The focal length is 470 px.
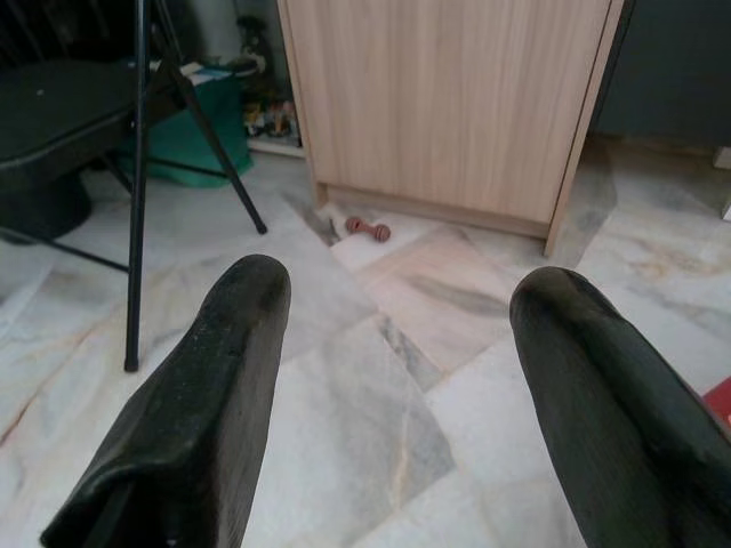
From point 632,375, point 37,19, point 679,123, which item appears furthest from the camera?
point 37,19

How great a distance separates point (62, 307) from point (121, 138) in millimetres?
447

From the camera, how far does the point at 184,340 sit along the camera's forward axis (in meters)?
0.069

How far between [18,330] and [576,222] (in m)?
1.220

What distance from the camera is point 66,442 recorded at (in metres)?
0.754

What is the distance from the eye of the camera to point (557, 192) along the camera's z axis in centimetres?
88.0

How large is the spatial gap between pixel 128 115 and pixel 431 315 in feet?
2.047

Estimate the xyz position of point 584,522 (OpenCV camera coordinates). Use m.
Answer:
(0.036, 0.040, 0.075)

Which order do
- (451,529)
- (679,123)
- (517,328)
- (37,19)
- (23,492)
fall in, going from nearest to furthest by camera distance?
(517,328), (451,529), (23,492), (679,123), (37,19)

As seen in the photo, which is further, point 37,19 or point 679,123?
point 37,19

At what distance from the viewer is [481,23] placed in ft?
2.398

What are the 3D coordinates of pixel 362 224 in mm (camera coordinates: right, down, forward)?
(-6, -117, 1078)

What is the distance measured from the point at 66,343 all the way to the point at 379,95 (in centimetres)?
77.4

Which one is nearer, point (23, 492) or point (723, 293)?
point (23, 492)

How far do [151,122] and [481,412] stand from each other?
0.729m

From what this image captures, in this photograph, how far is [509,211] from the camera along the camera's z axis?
0.949m

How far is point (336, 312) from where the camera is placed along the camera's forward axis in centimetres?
91.6

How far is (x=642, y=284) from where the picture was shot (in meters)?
0.923

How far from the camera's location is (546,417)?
0.089m

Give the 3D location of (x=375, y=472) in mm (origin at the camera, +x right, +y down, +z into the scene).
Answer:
(15, 294, 689)

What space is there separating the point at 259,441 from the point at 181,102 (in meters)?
0.858

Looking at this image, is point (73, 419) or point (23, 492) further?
point (73, 419)

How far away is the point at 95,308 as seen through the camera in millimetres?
960
